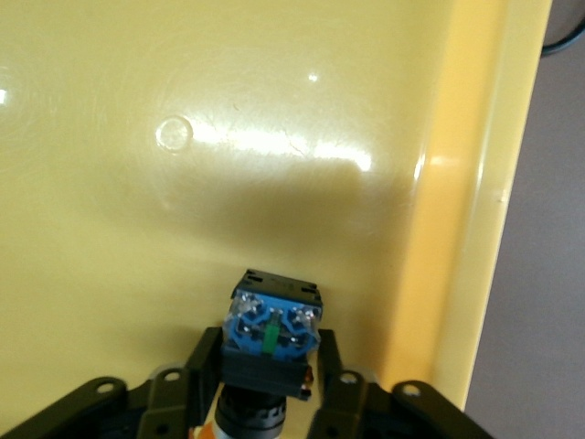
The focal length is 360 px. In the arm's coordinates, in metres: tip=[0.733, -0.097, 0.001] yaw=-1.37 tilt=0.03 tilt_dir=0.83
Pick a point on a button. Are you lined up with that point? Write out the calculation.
Button: at (272, 327)
Spot straight below the gripper: (271, 349)
Offset right in the picture: about 0.004 m
Offset up in the picture: about 0.025 m
Picture right, in the arm's axes = (cos(yaw), sin(yaw)) = (cos(-1.37), sin(-1.37)) = (0.199, -0.980)
Picture up, in the arm's axes = (-sin(yaw), cos(yaw)) = (0.980, 0.199)
Move = offset right * picture right + offset up * picture up = 0.004 * (0.199, -0.980) + 0.025 * (0.980, 0.199) = (0.025, 0.001) m
New position = tip + move = (0.733, -0.097) + (0.025, 0.001) = (0.758, -0.096) m
Length of the move = sqrt(0.025^2 + 0.001^2) = 0.025 m
Lined up (within 0.02 m)? 0.025 >= 0.02, so no
